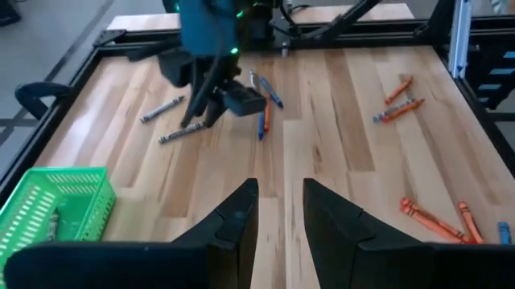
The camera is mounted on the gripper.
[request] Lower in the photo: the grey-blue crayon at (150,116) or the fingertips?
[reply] The fingertips.
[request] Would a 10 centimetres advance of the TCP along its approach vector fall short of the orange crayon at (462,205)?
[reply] Yes.
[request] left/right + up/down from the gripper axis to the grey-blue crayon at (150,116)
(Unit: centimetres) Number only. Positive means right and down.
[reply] [-20.5, 5.1]
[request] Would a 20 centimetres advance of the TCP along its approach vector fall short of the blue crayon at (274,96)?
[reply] Yes.
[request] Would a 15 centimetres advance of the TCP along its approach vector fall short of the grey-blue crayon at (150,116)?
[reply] Yes.
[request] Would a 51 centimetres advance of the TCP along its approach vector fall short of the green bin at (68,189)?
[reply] No.
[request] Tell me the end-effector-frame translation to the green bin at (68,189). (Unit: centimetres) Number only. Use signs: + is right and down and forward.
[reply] [-28.4, 12.8, 23.0]
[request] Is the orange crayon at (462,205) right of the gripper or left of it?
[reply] right
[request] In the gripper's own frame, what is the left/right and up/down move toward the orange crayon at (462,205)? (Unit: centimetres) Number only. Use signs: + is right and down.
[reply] [25.0, 12.8]
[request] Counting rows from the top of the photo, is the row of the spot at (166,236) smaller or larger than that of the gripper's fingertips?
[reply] Larger.
